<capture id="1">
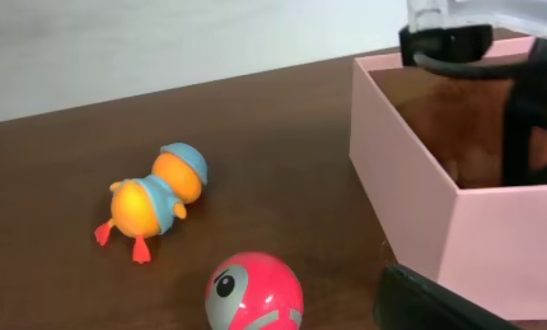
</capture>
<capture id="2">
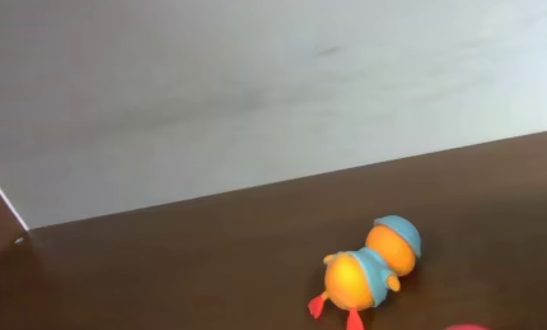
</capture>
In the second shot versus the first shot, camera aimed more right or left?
left
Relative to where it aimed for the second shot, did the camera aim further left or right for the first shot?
right
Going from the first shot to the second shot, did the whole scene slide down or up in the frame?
down
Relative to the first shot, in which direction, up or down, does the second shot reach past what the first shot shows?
up
